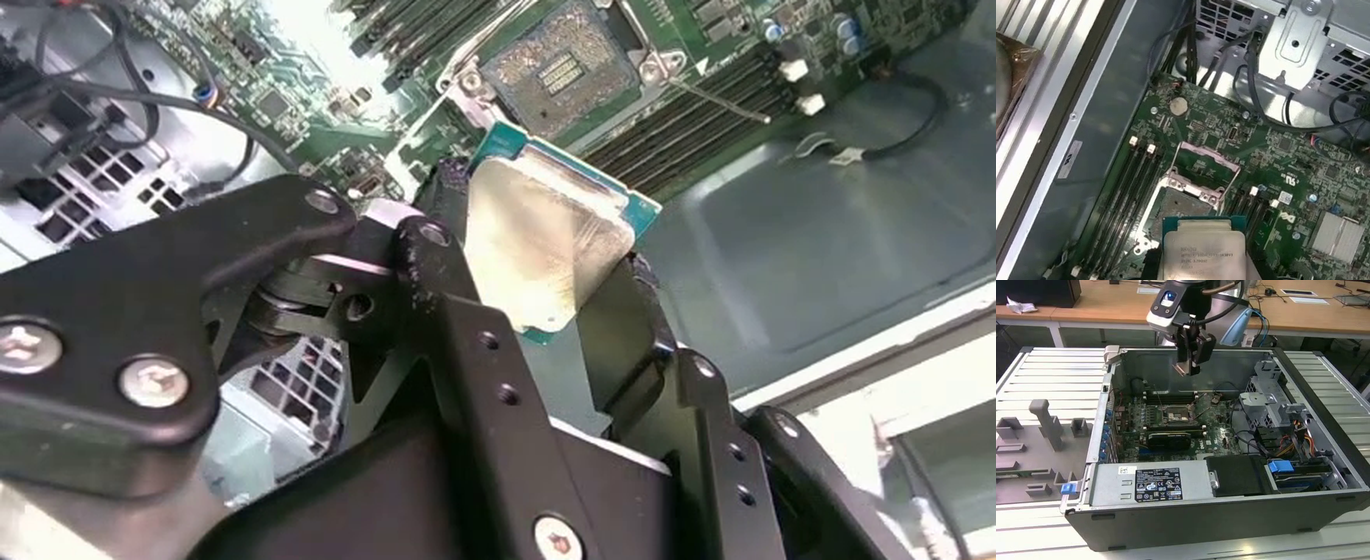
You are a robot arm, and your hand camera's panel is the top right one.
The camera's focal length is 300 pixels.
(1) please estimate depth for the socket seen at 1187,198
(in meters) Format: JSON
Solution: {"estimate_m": 0.318}
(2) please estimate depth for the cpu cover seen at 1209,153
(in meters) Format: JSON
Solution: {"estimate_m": 0.324}
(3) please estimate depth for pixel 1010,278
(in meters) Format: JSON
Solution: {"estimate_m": 0.179}
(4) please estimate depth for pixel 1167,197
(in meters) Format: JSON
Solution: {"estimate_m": 0.320}
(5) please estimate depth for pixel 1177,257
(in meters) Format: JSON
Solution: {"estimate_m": 0.154}
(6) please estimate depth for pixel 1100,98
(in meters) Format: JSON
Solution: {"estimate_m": 0.207}
